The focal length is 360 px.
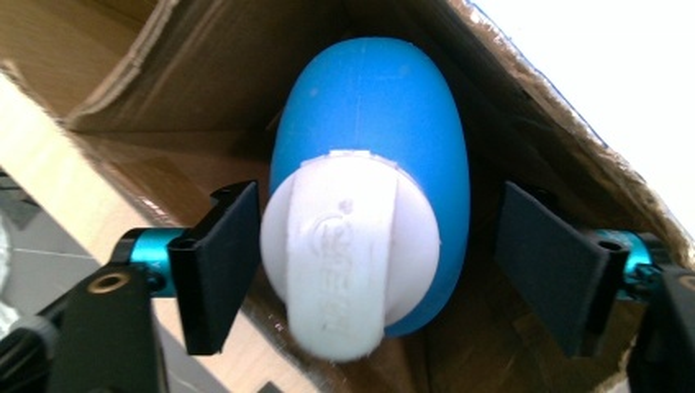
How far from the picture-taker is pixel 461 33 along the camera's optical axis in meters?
0.088

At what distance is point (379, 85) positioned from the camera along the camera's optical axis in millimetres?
76

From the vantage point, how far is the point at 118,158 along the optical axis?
10.3 centimetres

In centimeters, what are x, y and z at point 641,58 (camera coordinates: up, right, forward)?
(8.5, 18.2, 21.6)

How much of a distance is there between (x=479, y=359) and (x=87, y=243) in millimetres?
321

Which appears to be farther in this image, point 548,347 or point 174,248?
point 548,347

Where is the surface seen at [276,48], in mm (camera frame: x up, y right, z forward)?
(66, -31, 158)

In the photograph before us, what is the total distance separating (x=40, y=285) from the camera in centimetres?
111.1

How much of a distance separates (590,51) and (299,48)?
0.598ft

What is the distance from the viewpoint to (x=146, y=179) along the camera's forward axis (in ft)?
0.354

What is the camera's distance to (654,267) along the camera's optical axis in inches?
2.56

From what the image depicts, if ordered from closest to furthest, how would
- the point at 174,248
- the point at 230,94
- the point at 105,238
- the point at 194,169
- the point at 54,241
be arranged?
the point at 174,248 → the point at 194,169 → the point at 230,94 → the point at 105,238 → the point at 54,241

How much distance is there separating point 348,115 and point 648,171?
9.60 inches

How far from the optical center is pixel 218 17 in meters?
0.106

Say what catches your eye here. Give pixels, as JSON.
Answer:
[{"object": "white ribbed cap", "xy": [348, 252]}]

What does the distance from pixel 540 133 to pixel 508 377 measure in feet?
0.269

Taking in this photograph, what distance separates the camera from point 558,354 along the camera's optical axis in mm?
108

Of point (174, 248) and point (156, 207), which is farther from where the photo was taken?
point (156, 207)
